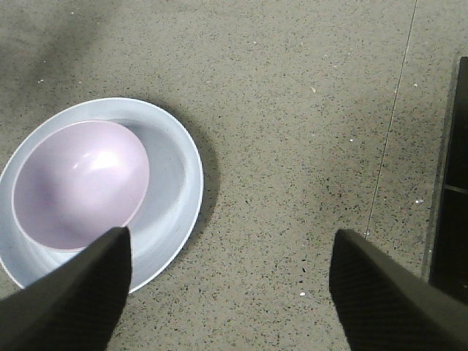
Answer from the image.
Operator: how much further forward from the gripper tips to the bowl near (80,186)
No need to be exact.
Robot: Around 264 mm.
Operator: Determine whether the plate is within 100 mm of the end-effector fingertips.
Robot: No.
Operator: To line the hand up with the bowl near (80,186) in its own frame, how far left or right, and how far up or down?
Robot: 166 mm to the left and 94 mm down.
